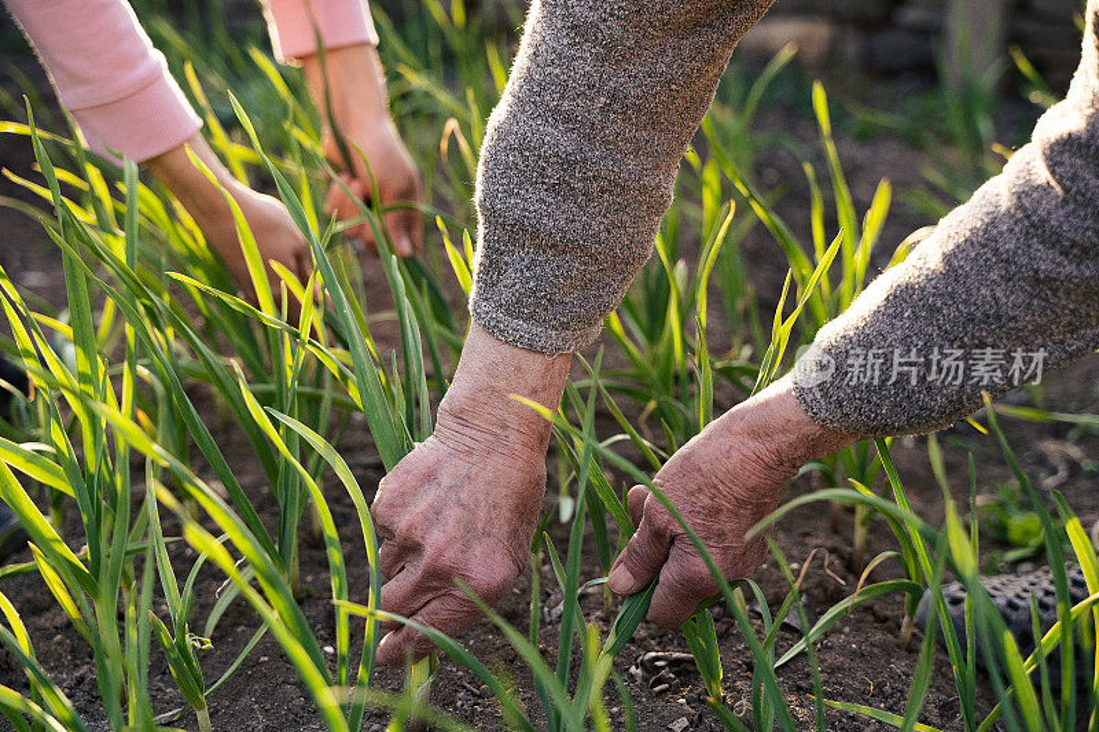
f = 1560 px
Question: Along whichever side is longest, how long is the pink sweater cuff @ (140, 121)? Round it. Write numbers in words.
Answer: Nine centimetres

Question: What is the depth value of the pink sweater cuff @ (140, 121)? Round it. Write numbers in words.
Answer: One hundred eighteen centimetres

